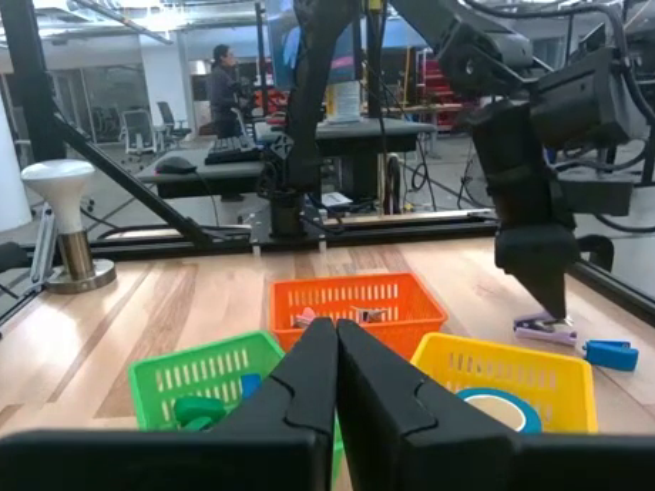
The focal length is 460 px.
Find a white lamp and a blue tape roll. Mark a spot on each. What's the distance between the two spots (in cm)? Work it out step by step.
White lamp: at (57, 178), depth: about 59.7 cm
Blue tape roll: at (526, 417), depth: about 31.1 cm
Gap across the image: about 50.9 cm
Depth gap = 59.7 - 31.1 = 28.6 cm
Straight-line distance = sqrt(gap across the image^2 + depth gap^2) = sqrt(50.9^2 + 28.6^2) = 58.4 cm
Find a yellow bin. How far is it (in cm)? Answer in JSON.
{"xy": [548, 377], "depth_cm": 32.8}
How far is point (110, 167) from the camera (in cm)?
71.5
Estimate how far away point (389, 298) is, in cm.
49.2
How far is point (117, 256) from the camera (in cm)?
76.6
